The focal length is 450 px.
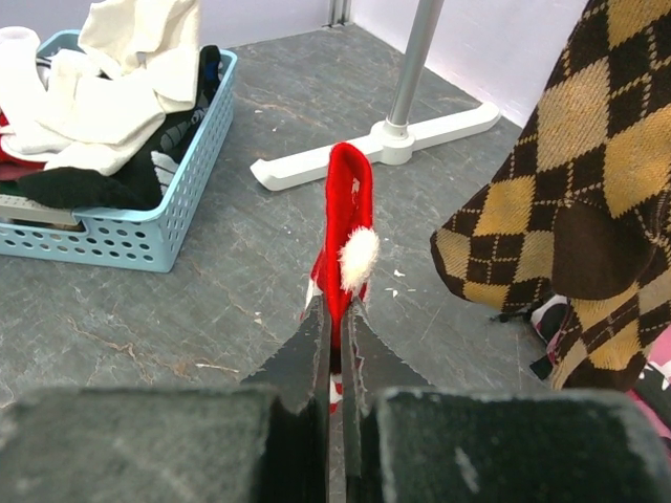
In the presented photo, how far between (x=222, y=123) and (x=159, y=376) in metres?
0.307

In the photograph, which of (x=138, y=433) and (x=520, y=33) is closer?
(x=138, y=433)

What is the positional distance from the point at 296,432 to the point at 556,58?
711 mm

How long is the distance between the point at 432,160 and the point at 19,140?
0.437 meters

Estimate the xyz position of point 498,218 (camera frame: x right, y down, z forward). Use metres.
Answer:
(0.089, -0.018, 0.245)

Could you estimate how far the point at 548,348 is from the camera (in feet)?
1.266

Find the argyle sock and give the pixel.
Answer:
(634, 158)

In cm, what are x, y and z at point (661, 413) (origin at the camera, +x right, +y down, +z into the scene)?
(24.2, 12.1, 33.0)

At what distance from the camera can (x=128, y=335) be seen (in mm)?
369

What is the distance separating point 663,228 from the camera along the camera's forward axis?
188 millimetres

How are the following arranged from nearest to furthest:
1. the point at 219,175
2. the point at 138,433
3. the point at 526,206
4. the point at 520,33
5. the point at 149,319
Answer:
the point at 138,433 < the point at 526,206 < the point at 149,319 < the point at 219,175 < the point at 520,33

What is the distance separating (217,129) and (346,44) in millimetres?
390

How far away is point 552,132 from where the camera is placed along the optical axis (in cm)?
20.0

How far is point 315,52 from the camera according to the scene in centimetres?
75.0

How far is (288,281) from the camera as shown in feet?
1.390

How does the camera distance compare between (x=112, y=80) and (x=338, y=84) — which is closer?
(x=112, y=80)

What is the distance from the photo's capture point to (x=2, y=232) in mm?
378

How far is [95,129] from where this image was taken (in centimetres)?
39.3
